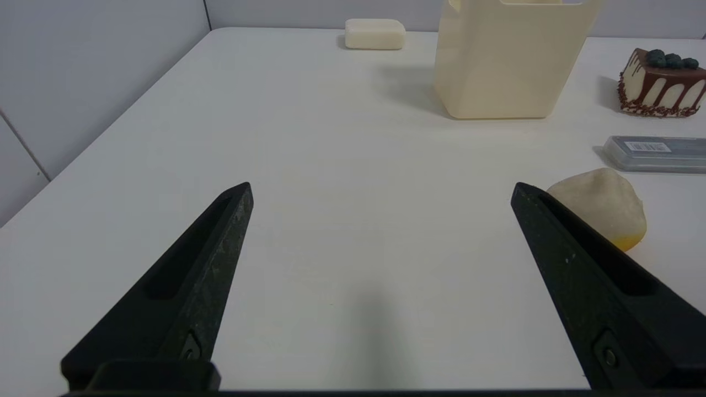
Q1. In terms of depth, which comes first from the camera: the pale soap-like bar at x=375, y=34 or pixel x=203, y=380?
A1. pixel x=203, y=380

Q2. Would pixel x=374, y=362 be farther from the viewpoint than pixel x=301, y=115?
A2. No.

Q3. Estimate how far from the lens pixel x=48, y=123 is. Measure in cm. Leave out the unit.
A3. 30.0

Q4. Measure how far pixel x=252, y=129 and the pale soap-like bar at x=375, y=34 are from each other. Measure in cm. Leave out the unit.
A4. 25.3

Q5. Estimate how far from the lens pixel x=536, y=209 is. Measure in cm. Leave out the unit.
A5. 10.5

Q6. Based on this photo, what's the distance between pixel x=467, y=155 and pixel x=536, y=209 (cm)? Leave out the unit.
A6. 22.8

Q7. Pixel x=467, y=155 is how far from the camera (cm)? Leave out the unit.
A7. 32.3

